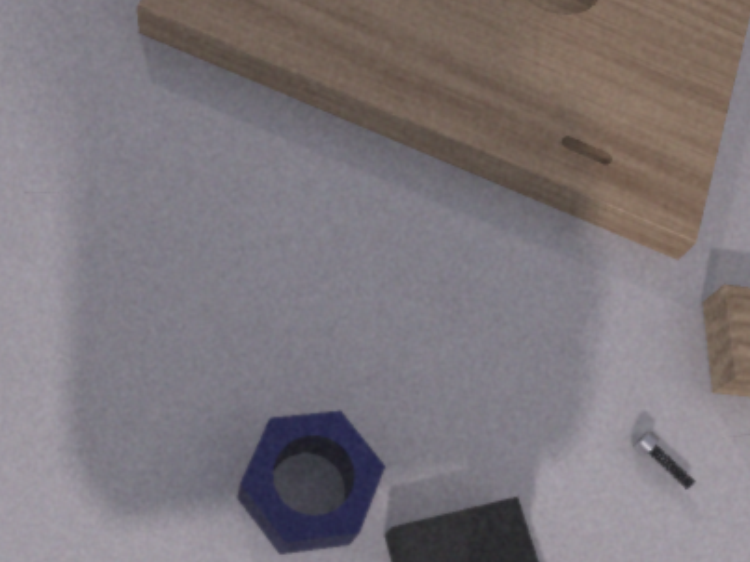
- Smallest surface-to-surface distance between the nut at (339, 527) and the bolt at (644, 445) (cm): 7.7
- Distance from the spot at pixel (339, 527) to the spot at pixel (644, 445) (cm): 9.4
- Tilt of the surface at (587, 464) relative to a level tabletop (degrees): 0
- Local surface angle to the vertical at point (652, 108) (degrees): 90
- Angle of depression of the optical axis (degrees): 62
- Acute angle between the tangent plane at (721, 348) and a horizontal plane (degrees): 90
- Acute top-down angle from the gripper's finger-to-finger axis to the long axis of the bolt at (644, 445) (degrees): 43
